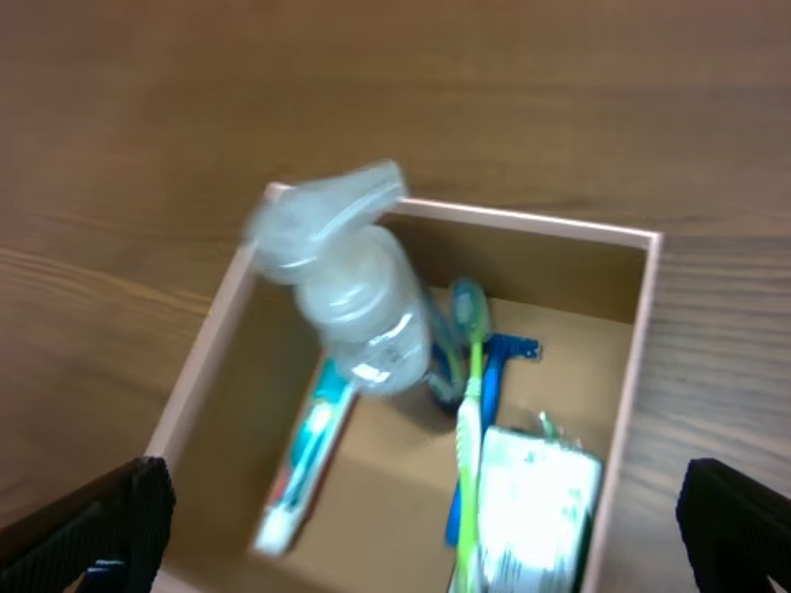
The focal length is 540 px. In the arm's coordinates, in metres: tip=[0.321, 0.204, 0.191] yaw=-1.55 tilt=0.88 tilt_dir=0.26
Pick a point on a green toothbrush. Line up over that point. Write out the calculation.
Green toothbrush: at (467, 295)
Where the gripper would land: (521, 515)
Error right in the image ≈ -0.022 m
Error up in the image ≈ 0.112 m
Image right, in the arm's axes = (cos(yaw), sin(yaw)) = (cos(-1.55), sin(-1.55)) = (0.021, -1.000)
Image up, in the arm's axes = (-sin(yaw), cos(yaw)) = (1.000, 0.021)
Move = error right × image right + error up × image up = -0.022 × (0.021, -1.000) + 0.112 × (1.000, 0.021) = (0.112, 0.024) m
Target = tip + move = (0.321, 0.204) + (0.112, 0.024) = (0.433, 0.228) m
Distance to move = √(0.112² + 0.024²) = 0.115 m
Lined up to begin with (within 0.02 m)? 0.115 ≥ 0.02, so no
